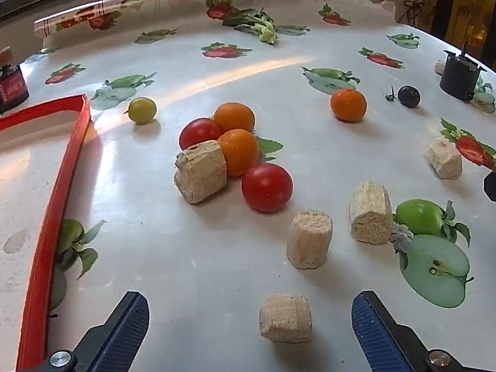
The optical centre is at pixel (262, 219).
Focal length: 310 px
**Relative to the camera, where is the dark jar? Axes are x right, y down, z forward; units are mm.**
(-346, -182, 317)

